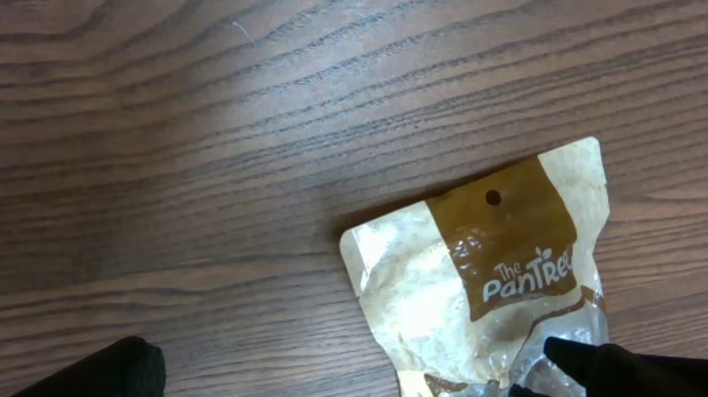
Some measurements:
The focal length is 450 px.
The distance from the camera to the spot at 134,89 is 18 cm.
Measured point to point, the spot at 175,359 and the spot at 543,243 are 18 cm apart.
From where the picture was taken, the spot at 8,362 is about 19 cm away.
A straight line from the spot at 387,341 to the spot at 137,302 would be 11 cm long.
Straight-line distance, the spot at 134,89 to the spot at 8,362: 13 cm.
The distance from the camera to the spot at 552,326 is 21 cm.
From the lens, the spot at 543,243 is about 20 cm away.
